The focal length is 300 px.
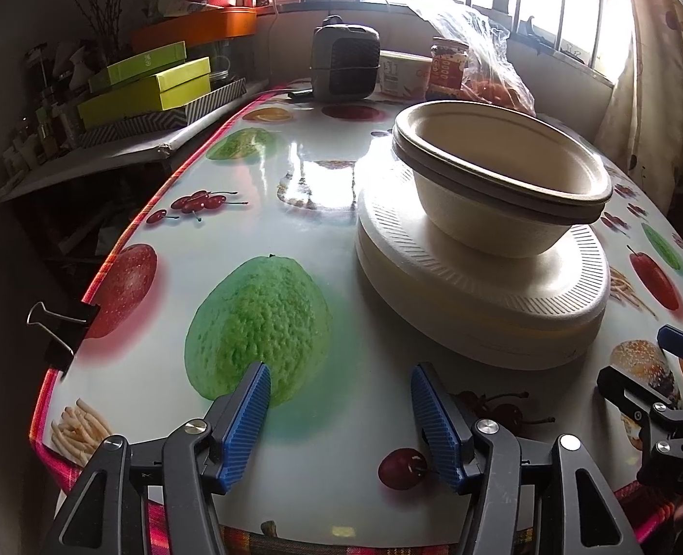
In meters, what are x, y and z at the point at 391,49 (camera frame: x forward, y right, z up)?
(0.597, 0.129, 0.589)

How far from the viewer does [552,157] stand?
156mm

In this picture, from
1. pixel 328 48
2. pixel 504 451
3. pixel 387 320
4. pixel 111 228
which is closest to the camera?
pixel 504 451

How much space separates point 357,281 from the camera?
16.4 centimetres

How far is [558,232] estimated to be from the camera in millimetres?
116

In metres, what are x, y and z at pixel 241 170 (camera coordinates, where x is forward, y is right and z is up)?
(0.253, -0.092, 0.099)

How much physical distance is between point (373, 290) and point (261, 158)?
0.191 metres

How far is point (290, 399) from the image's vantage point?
0.385 ft

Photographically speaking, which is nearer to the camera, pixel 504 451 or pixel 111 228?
pixel 504 451

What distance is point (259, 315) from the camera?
0.147 m

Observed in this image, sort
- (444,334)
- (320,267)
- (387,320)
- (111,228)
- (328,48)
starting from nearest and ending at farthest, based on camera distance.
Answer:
(444,334)
(387,320)
(320,267)
(328,48)
(111,228)

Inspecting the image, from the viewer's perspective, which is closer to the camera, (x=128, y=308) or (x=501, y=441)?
(x=501, y=441)

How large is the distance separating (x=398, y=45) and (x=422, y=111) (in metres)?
0.654

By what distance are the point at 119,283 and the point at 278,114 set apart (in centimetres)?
32.0

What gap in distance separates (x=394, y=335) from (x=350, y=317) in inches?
0.93

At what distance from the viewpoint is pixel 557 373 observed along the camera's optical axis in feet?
0.399

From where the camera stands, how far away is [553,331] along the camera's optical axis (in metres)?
0.111

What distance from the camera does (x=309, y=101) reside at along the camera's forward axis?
42.7cm

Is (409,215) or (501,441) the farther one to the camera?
(409,215)

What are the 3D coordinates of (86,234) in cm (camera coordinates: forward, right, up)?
(60.6, -71.5, 13.4)

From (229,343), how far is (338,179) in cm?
16.3

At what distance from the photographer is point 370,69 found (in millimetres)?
399

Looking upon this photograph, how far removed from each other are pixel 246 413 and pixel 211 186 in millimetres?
210
